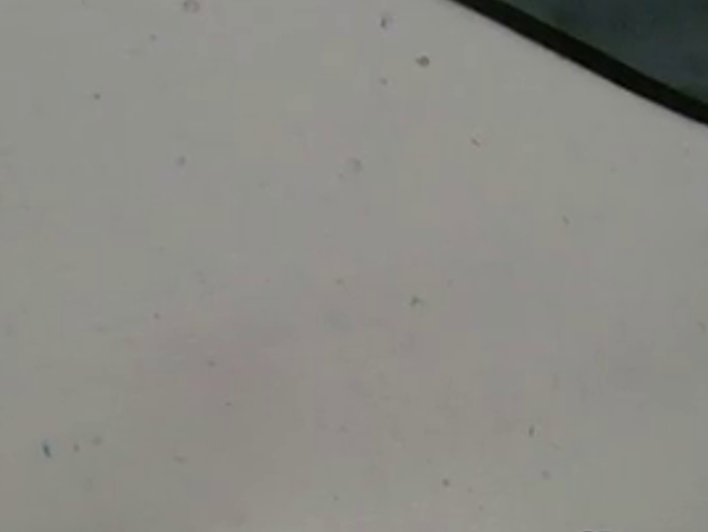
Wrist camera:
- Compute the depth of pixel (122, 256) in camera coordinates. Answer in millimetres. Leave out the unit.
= 402
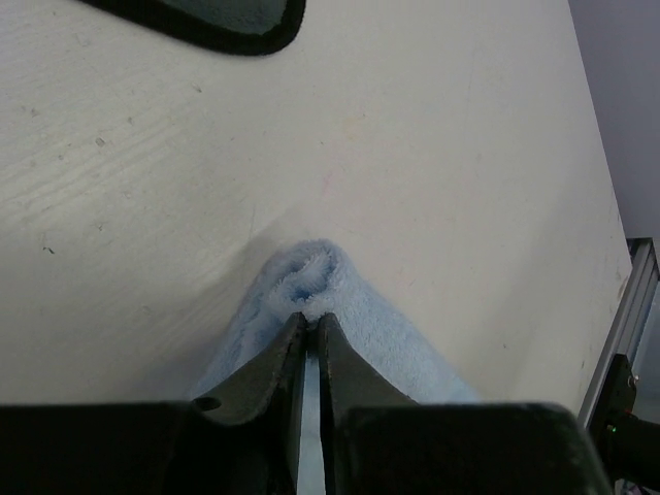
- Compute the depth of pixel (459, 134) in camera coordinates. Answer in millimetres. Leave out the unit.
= 277
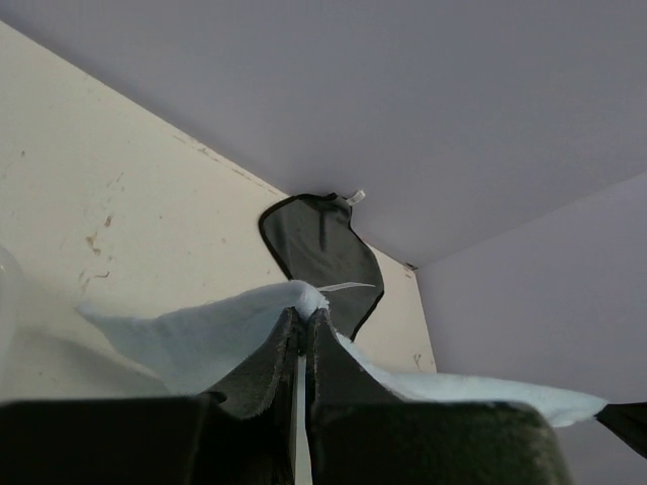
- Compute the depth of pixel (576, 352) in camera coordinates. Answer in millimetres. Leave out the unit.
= 832
